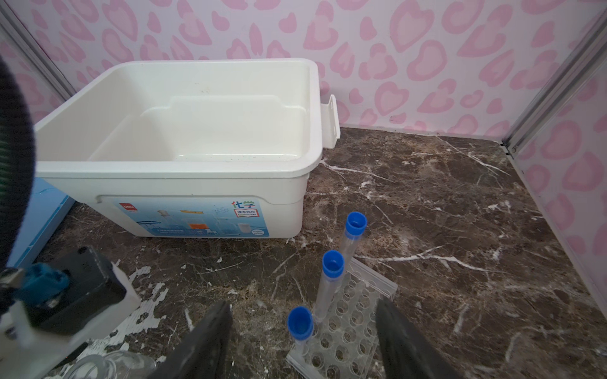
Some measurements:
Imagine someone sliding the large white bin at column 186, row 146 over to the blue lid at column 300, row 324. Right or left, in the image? right
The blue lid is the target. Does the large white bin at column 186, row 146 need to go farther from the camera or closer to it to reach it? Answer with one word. closer
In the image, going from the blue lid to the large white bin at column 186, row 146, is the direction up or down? up
